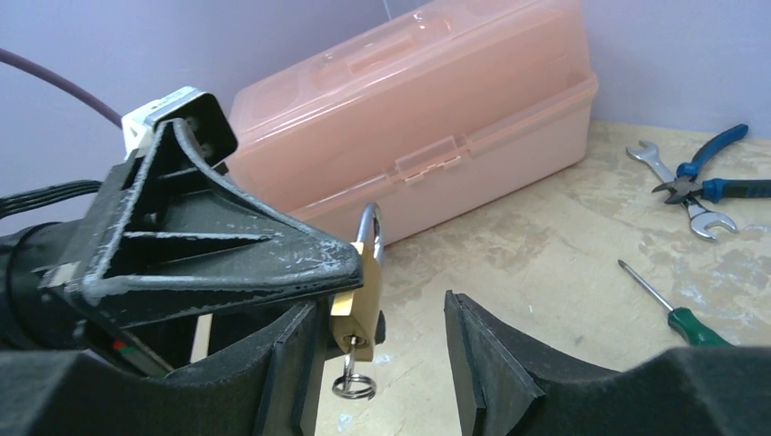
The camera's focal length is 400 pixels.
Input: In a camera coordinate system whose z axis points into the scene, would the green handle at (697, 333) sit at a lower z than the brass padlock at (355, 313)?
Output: No.
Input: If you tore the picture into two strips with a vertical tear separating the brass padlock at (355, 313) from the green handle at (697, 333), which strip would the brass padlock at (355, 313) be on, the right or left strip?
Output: Left.
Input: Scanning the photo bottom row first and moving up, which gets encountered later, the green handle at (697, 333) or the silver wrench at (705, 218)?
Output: The silver wrench.
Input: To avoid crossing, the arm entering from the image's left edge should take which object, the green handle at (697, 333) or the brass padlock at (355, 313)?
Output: The brass padlock.
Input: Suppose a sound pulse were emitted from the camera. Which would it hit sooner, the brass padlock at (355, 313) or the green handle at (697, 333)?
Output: The brass padlock.
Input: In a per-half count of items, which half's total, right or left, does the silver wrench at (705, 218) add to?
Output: Right.
